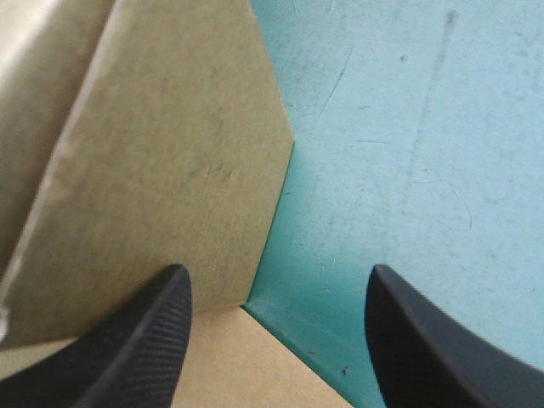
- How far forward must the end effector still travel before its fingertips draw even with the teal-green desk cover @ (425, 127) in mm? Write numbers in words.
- One hundred thirty-nine millimetres.
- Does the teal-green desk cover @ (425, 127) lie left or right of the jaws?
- Right.
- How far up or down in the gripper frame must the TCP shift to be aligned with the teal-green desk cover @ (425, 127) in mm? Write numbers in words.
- Up: seventeen millimetres.
